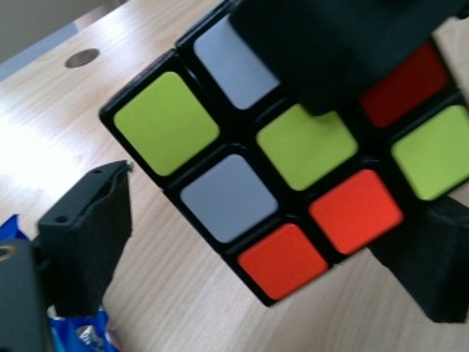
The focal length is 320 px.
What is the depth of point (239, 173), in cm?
8.2
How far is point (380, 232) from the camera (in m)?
0.087
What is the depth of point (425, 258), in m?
0.077
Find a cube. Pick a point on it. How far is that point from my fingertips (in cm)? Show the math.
Where the fingertips would meet: pixel (240, 194), depth ≈ 11.2 cm
Cube: pixel (298, 157), depth ≈ 8.0 cm
Forward = object depth - fingertip depth = 8.0 - 11.2 = -3.2 cm
Right of the fingertips ≈ 1.1 cm
Down from the fingertips ≈ -1.1 cm
Distance = sqrt(forward^2 + right^2 + down^2) = sqrt((-3.2)^2 + 1.1^2 + (-1.1)^2) = 3.6 cm
